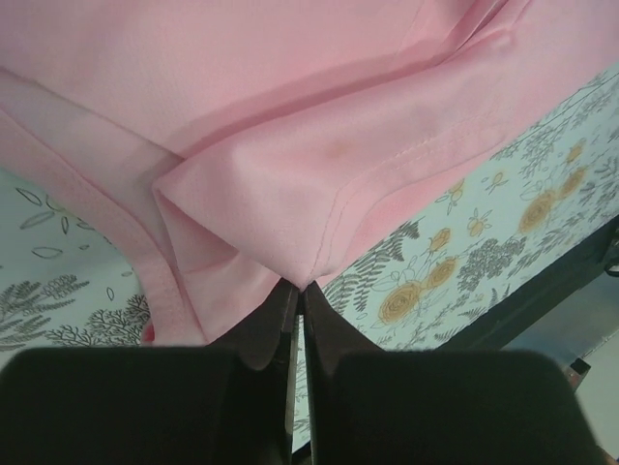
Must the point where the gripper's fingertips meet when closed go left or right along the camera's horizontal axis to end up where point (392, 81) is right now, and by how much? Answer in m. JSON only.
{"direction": "right", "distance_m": 0.040}

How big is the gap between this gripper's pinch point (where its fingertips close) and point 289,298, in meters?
0.037

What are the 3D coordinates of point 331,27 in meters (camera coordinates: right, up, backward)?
(0.011, 0.079, -0.144)

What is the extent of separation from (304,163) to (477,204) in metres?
0.170

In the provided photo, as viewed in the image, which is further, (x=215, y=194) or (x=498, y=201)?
(x=498, y=201)

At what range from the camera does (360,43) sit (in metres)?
0.153

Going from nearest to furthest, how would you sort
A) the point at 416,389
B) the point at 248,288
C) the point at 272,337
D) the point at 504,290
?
1. the point at 416,389
2. the point at 272,337
3. the point at 248,288
4. the point at 504,290

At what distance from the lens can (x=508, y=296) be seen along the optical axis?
15.51 inches

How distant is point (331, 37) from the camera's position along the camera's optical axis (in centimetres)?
14.6

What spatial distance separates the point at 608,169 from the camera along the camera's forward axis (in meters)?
0.343

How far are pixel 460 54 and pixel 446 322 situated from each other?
0.811 feet

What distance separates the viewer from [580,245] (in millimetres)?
418

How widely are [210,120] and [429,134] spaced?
0.101 m

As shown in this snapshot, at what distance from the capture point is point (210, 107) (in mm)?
136

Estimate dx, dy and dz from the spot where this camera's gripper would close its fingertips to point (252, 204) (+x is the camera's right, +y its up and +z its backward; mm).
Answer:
(-16, 29, 14)

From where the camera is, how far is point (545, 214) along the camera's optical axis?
0.331 m

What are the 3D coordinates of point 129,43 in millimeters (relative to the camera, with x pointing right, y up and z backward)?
(-52, 58, -114)

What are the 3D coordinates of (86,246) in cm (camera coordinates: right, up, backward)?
(-8.3, -0.4, -14.5)

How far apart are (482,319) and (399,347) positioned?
0.118 meters

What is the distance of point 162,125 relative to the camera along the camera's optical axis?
130mm

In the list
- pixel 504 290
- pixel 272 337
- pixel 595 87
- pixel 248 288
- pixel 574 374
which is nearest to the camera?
pixel 272 337

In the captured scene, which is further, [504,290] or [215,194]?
[504,290]

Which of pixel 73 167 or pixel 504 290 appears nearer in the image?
pixel 73 167

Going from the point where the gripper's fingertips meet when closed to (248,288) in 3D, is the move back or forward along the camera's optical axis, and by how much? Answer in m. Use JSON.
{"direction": "forward", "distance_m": 0.027}

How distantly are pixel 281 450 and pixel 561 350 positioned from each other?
76.8 cm

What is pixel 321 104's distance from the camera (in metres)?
0.156

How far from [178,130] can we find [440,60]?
12.3 cm
